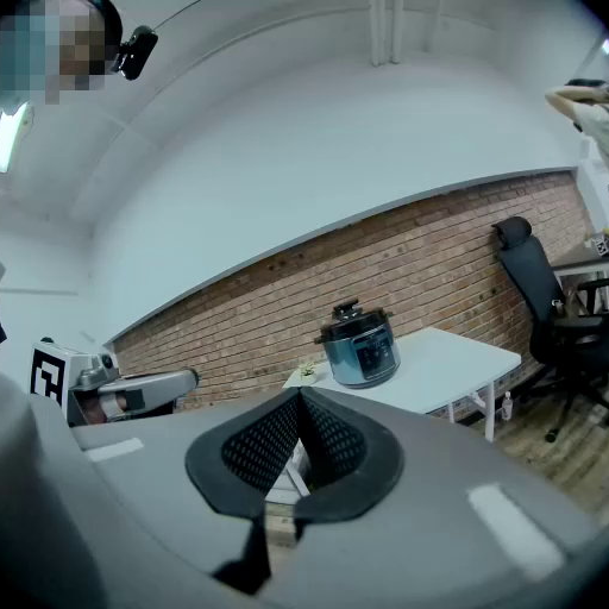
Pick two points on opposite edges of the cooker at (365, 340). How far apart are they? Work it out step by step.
Real size ≈ 22.6 cm
Edges: (328, 360), (390, 328)
Size in the image = √((390 − 328)² + (360 − 328)²) = 70 px
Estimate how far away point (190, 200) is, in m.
1.092
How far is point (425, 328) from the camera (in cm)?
84.3
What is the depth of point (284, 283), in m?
1.046
